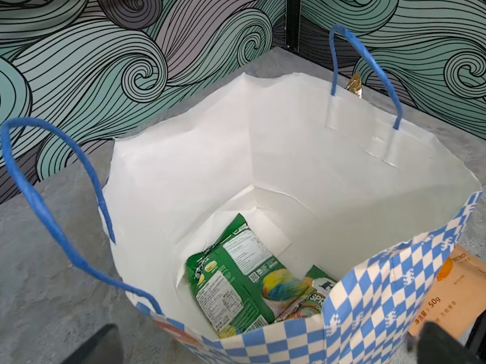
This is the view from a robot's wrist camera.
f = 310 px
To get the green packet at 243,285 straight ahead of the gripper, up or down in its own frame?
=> Move down.
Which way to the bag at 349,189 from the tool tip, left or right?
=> Going by the photo, right.
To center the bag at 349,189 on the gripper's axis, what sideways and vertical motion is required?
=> Go 10.6 centimetres right and 11.6 centimetres down.
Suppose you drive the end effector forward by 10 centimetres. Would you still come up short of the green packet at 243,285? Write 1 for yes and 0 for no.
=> 1
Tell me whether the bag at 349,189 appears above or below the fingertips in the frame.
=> The bag at 349,189 appears above the fingertips in the frame.
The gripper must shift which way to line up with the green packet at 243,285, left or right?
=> I'm going with left.
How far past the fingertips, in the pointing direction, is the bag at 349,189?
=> 26.6 centimetres forward.
